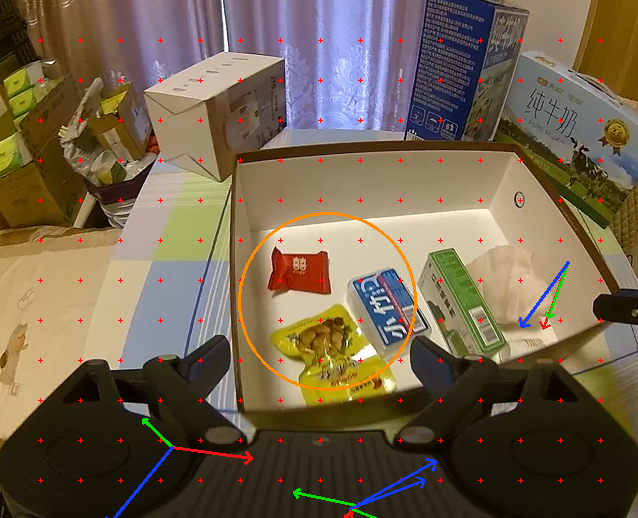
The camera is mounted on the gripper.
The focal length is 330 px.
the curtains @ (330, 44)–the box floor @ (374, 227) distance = 111 cm
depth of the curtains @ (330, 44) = 115 cm
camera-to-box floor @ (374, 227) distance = 41 cm
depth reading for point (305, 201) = 38 cm
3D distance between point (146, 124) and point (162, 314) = 85 cm
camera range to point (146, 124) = 91 cm
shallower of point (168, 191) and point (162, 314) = point (162, 314)
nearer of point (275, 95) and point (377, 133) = point (275, 95)
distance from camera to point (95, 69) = 107 cm
